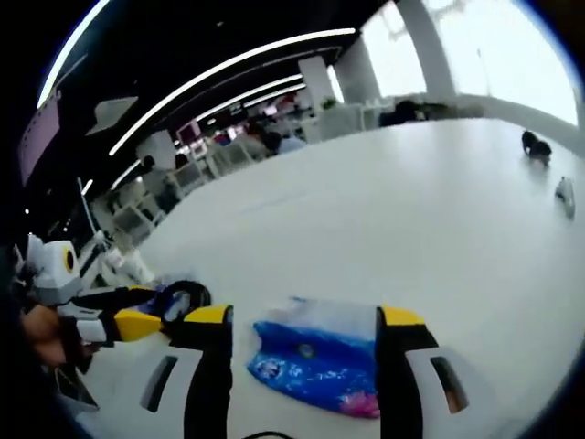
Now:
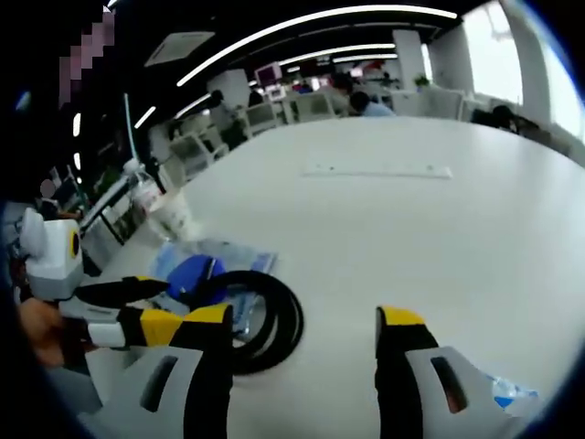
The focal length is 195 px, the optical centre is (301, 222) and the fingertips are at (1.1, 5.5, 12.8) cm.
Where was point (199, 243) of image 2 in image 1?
[157, 281]
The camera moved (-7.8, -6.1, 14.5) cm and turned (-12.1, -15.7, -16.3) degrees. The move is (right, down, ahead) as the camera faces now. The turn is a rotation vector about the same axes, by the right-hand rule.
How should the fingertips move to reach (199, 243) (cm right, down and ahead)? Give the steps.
In image 1: (157, 281)
Lens distortion: too large to triangulate
Estimated depth ≈ 26.2 cm
Right of the camera ≈ -15.2 cm
Down from the camera ≈ 3.1 cm
Offset = (right, down, depth) − fingertips = (-15.2, 3.1, 26.2) − (1.1, 5.5, 12.8) = (-16.3, -2.4, 13.4) cm
Between the fingers? no
